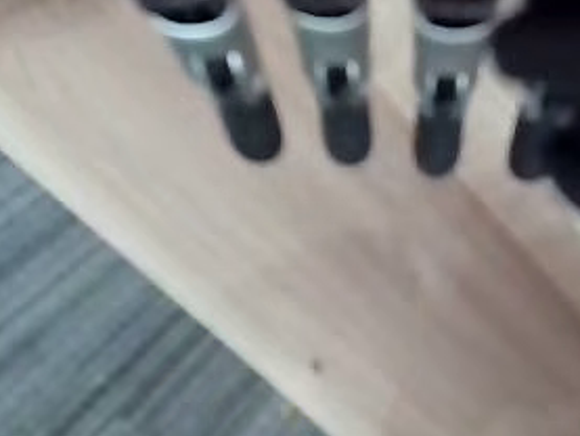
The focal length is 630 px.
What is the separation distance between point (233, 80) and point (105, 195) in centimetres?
48.3

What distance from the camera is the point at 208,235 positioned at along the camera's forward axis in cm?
62.9

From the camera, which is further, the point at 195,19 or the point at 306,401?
the point at 306,401

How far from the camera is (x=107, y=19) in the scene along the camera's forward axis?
0.666 metres

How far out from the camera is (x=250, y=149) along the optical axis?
0.187m

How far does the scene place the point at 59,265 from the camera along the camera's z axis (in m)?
0.636

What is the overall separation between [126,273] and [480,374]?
391mm

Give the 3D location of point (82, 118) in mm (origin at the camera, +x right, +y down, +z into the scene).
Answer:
(-174, -84, 622)

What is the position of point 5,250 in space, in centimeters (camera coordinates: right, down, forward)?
(-24.0, 3.1, 62.3)

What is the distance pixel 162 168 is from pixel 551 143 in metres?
0.591

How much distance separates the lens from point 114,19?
2.195 ft

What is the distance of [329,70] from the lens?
140 mm

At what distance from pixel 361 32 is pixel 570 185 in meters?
0.073

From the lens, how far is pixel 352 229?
2.280 feet

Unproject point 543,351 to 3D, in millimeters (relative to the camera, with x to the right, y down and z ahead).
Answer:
(316, 165, 743)

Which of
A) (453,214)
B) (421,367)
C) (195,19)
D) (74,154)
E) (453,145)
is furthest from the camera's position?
(453,214)

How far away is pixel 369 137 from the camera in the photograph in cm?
18.2

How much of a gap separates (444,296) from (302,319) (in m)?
0.182

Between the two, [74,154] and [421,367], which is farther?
[421,367]

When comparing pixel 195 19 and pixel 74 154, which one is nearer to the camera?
pixel 195 19

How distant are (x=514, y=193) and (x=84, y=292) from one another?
474 millimetres

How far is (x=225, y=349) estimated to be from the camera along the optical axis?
2.183ft

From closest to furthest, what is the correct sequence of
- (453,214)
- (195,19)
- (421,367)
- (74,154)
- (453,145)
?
(195,19) → (453,145) → (74,154) → (421,367) → (453,214)
